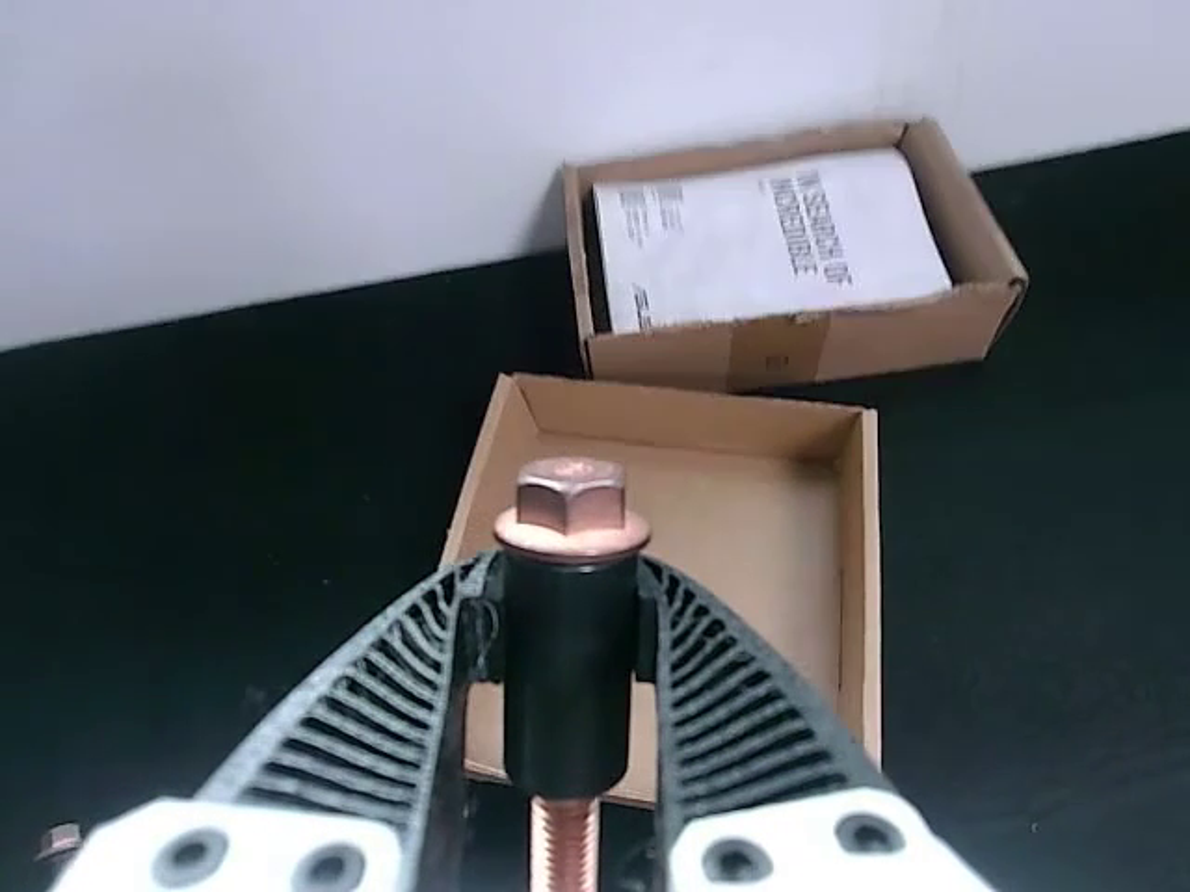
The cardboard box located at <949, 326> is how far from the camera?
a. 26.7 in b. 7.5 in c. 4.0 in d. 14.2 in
d
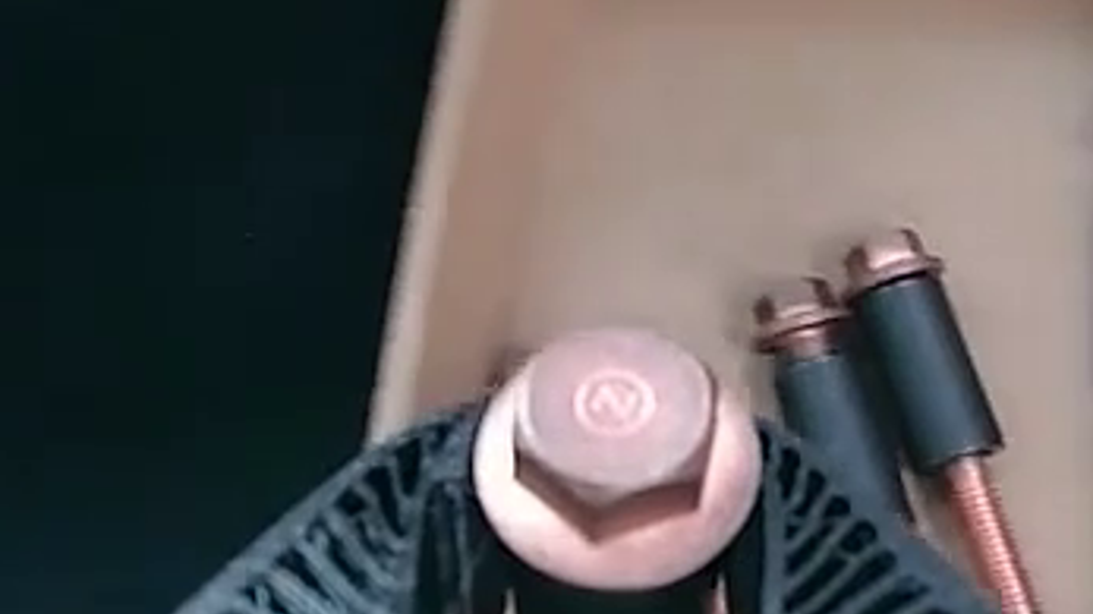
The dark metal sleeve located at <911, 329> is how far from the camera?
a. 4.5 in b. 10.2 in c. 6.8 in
b
